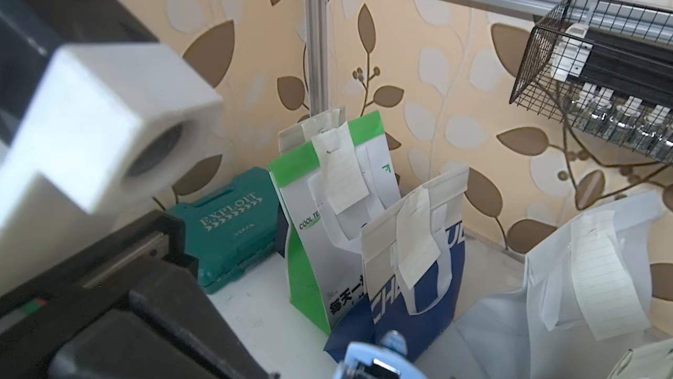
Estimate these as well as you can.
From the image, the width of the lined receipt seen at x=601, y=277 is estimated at 7.0 centimeters.
